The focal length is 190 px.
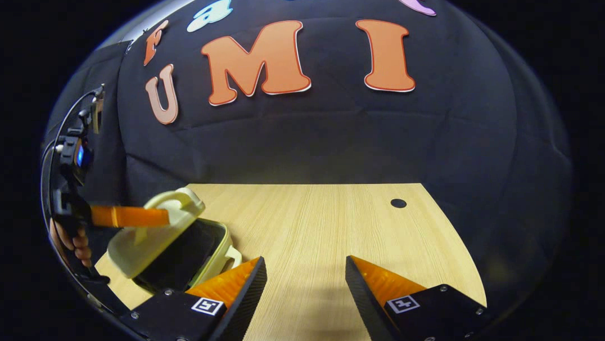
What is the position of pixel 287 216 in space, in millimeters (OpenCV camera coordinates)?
(-44, 152, 515)

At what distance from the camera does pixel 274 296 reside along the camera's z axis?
0.264m

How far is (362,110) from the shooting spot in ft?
1.592

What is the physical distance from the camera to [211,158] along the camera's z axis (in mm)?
685

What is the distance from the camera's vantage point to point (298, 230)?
1.483 ft

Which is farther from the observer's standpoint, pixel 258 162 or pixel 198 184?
pixel 198 184

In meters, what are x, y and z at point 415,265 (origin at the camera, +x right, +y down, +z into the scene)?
(0.246, 0.226, 0.281)

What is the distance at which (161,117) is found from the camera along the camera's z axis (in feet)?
1.977

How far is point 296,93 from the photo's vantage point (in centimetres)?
49.2

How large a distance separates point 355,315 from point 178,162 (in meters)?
0.940

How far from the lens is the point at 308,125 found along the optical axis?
54.6cm

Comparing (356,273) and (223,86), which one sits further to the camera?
(223,86)

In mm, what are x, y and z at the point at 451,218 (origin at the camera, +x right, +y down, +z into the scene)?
(684, 227, 583)

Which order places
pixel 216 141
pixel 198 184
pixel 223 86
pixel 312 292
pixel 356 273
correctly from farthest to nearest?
pixel 198 184 → pixel 216 141 → pixel 223 86 → pixel 312 292 → pixel 356 273

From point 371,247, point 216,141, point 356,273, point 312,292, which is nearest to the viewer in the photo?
point 356,273

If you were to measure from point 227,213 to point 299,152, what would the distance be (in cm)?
33.7

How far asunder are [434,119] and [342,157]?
351mm

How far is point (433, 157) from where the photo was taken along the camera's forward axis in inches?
19.93

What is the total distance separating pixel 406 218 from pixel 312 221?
0.270 metres

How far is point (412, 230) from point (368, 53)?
566mm

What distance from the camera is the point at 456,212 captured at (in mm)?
572

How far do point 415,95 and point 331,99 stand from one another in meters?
0.263

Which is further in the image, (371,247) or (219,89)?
(219,89)
